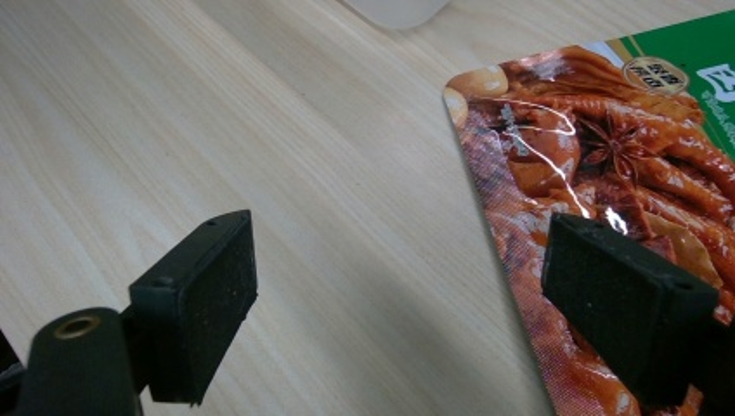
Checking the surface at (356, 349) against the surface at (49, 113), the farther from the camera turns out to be the surface at (49, 113).
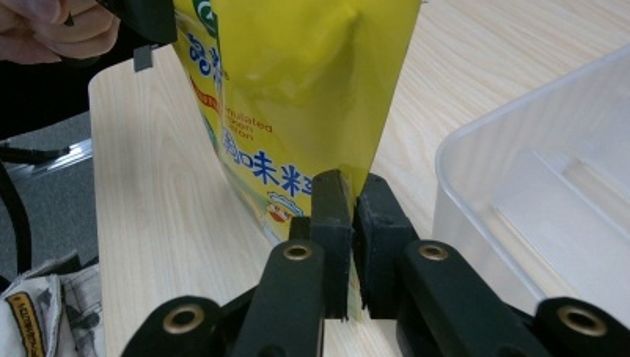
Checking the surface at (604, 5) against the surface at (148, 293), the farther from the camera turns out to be the surface at (604, 5).
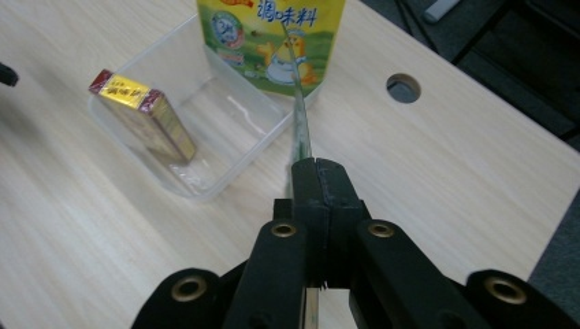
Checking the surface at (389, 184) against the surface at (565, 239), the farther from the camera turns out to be the surface at (565, 239).
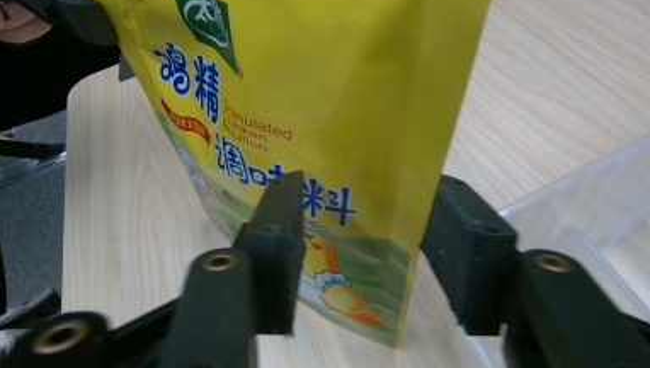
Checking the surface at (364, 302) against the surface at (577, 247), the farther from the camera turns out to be the surface at (577, 247).
